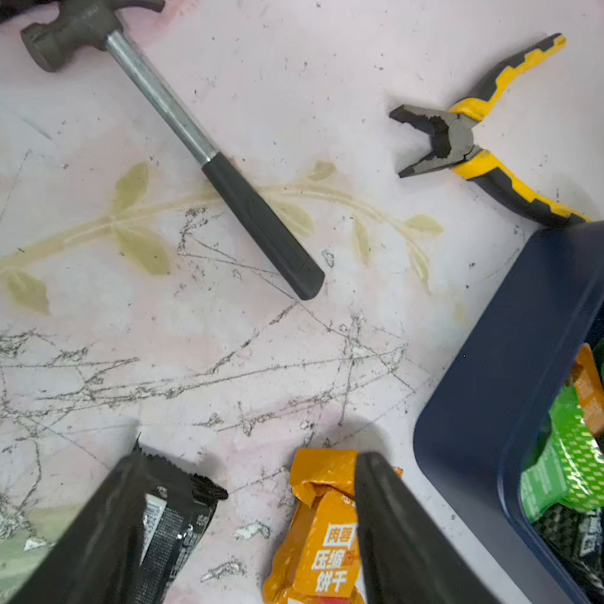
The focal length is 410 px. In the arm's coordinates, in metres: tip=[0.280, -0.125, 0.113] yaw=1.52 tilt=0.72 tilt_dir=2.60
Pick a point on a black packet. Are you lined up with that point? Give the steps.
Black packet: pixel (173, 522)
Going straight down, the gripper lands at: (170, 398)
Error right in the picture: about -0.001 m
Error up in the picture: about -0.041 m
Picture right, in the arm's axes = (cos(yaw), sin(yaw)) = (cos(1.52), sin(1.52)) = (0.051, 0.999)
Picture up, in the arm's axes = (-sin(yaw), cos(yaw)) = (-0.999, 0.051)
Move = error right * picture right + error up * picture up = -0.001 * (0.051, 0.999) + (-0.041) * (-0.999, 0.051) = (0.041, -0.003) m
Target = tip + move = (0.280, -0.125) + (0.041, -0.003) = (0.321, -0.128) m
Length of the move = sqrt(0.041^2 + (-0.003)^2) = 0.041 m
Lined up (within 0.02 m)? 0.041 >= 0.02, so no
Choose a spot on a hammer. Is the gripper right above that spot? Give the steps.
Hammer: pixel (169, 113)
Going straight down, the gripper lands at: (170, 398)
Error right in the picture: about -0.007 m
Error up in the picture: about 0.119 m
Picture right, in the arm's axes = (cos(yaw), sin(yaw)) = (cos(1.52), sin(1.52)) = (0.051, 0.999)
Picture up, in the arm's axes = (-sin(yaw), cos(yaw)) = (-0.999, 0.051)
Move = error right * picture right + error up * picture up = -0.007 * (0.051, 0.999) + 0.119 * (-0.999, 0.051) = (-0.119, -0.001) m
Target = tip + move = (0.280, -0.125) + (-0.119, -0.001) = (0.161, -0.126) m
Length of the move = sqrt((-0.119)^2 + (-0.001)^2) = 0.119 m
Lined up (within 0.02 m)? 0.119 >= 0.02, so no
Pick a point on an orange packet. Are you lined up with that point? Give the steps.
Orange packet: pixel (320, 548)
Going straight down, the gripper lands at: (170, 398)
Error right in the picture: about 0.065 m
Error up in the picture: about -0.062 m
Picture right, in the arm's axes = (cos(yaw), sin(yaw)) = (cos(1.52), sin(1.52)) = (0.051, 0.999)
Picture up, in the arm's axes = (-sin(yaw), cos(yaw)) = (-0.999, 0.051)
Move = error right * picture right + error up * picture up = 0.065 * (0.051, 0.999) + (-0.062) * (-0.999, 0.051) = (0.065, 0.062) m
Target = tip + move = (0.280, -0.125) + (0.065, 0.062) = (0.345, -0.063) m
Length of the move = sqrt(0.065^2 + 0.062^2) = 0.090 m
Lined up (within 0.02 m)? 0.090 >= 0.02, so no
